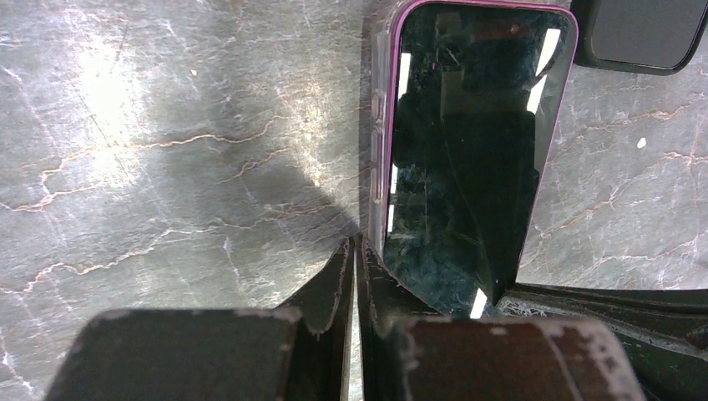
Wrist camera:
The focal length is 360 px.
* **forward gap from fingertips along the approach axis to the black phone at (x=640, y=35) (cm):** 7.6
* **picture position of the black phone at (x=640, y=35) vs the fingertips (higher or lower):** higher
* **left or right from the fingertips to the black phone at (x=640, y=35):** right
